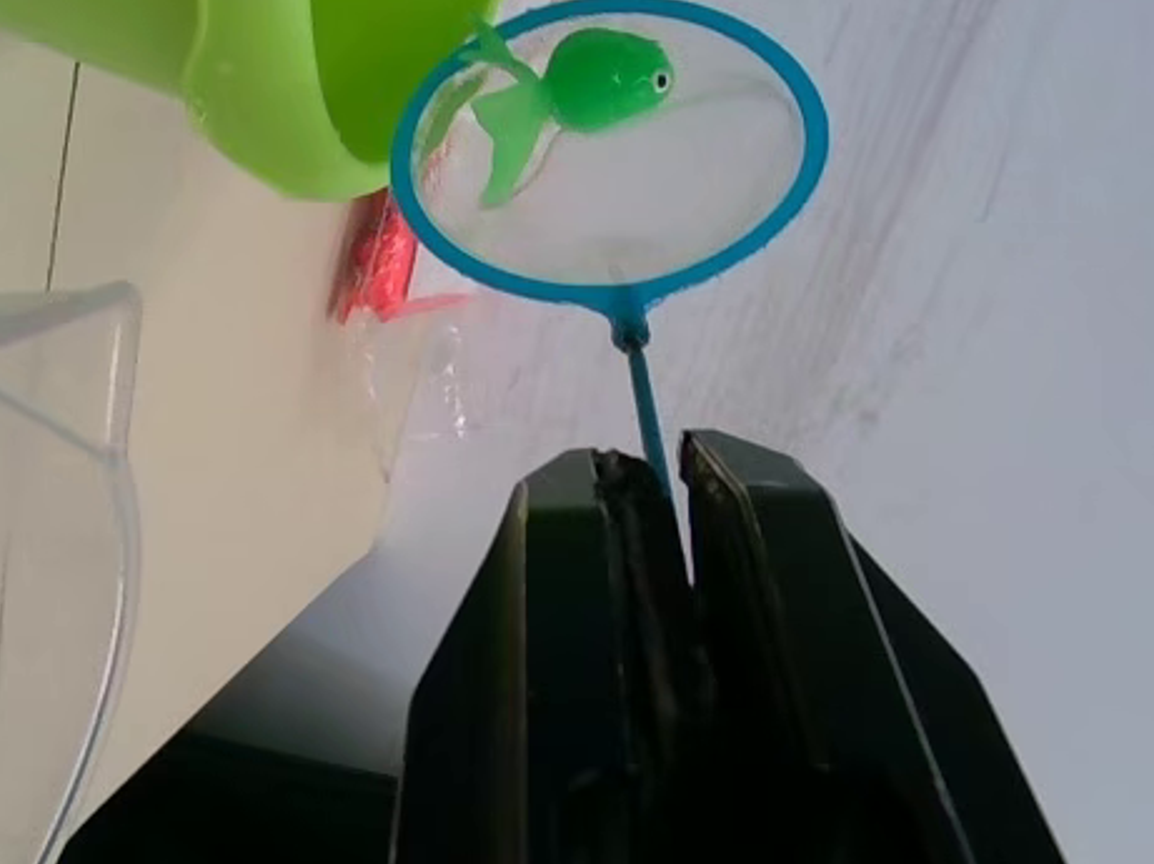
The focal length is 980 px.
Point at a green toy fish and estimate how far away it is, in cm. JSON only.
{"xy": [579, 86], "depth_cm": 18.3}
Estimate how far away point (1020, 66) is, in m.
0.571
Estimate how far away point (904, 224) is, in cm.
59.9
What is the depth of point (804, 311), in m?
0.623
